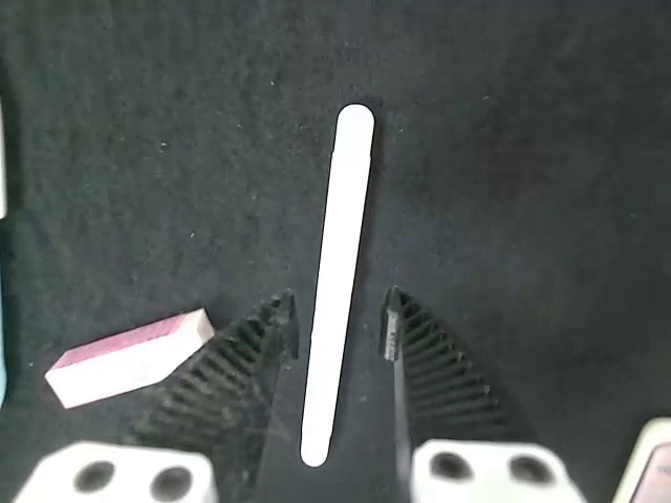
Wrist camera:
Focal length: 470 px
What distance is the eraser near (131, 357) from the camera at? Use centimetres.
16.9 centimetres
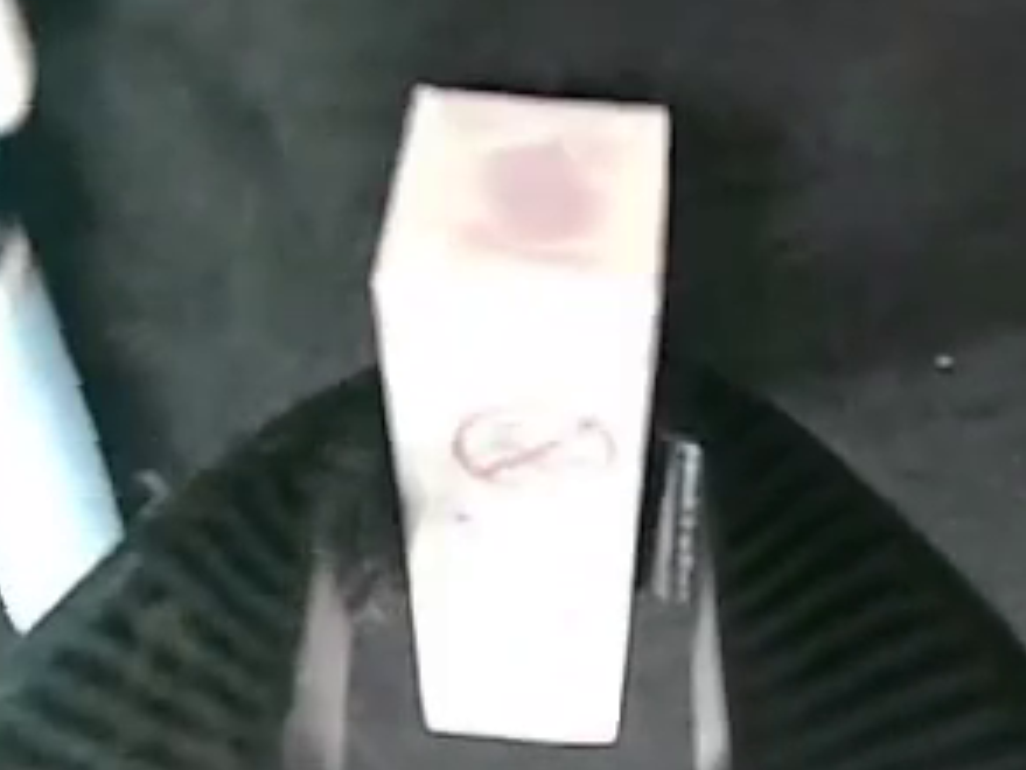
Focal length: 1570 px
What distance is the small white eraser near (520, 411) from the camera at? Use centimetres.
10.8 centimetres
